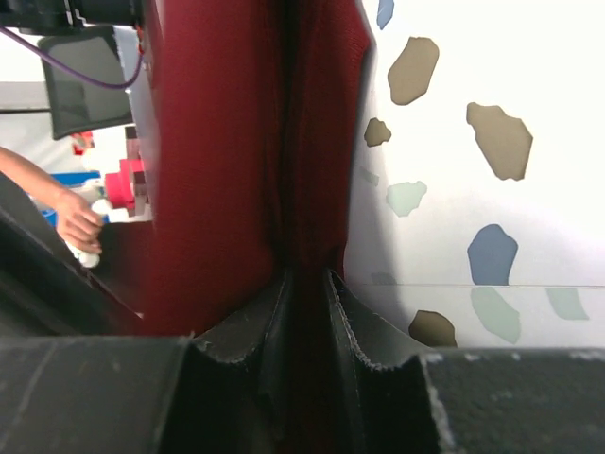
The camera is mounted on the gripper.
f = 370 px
The camera is separated from the maroon cloth at <236, 151> by 111 mm.
Along the camera's viewing axis, the point at <410, 303> is 111 mm out.
Measured from the camera, the point at <9, 167> is 873 mm away.
Looking through the camera, the point at <242, 66> is about 109 mm away.
